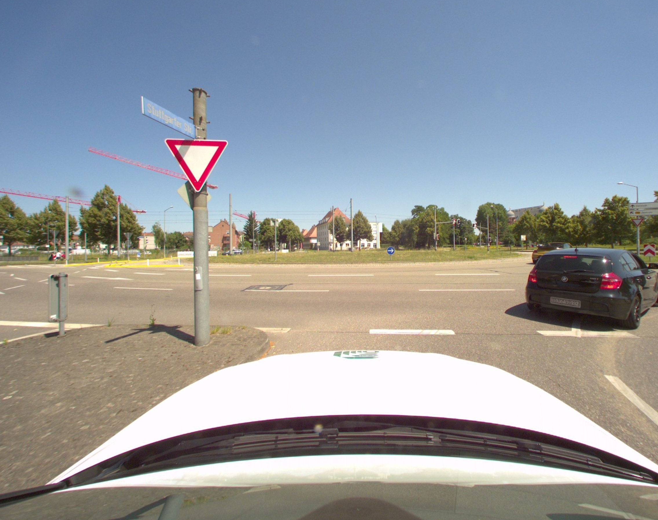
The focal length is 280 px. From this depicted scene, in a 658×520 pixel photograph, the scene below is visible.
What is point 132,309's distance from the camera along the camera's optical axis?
7.56 meters

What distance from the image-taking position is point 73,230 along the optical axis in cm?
6433

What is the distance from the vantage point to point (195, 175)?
13.6 ft

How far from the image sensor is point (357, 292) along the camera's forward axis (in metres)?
8.86

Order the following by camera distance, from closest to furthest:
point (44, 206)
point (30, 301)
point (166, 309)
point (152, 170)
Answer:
point (152, 170) < point (166, 309) < point (30, 301) < point (44, 206)

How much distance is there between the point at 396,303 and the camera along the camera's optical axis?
6.99 m

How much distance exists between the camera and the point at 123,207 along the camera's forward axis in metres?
63.1

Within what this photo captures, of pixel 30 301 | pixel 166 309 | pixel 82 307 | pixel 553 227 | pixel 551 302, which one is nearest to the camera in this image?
pixel 551 302

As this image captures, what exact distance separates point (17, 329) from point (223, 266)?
14.5m

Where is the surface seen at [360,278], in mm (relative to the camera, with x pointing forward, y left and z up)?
(11748, -1372, -768)

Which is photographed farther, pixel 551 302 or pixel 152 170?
pixel 551 302

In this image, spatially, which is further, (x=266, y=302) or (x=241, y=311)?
(x=266, y=302)

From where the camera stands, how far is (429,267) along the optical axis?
1576 centimetres

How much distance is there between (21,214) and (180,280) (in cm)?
7616

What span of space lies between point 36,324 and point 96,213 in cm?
6580

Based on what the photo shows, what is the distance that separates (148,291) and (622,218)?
59.5 meters

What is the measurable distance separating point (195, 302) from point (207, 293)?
1430 mm

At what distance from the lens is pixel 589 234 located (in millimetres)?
50966

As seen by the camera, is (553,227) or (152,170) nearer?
(152,170)

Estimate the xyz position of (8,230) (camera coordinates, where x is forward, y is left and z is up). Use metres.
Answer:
(61.00, 62.85, 6.01)

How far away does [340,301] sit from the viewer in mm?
7456

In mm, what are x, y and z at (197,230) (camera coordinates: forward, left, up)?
(36870, 16331, 3697)

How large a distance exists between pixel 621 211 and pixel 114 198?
305 ft
